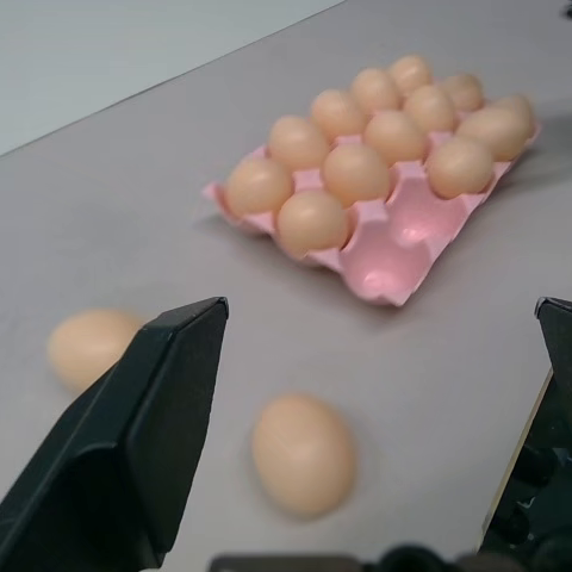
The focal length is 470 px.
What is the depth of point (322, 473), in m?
0.163
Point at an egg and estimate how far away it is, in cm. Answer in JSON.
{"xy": [303, 443], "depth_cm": 16.4}
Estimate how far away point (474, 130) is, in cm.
30.0
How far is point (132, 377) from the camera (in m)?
0.068
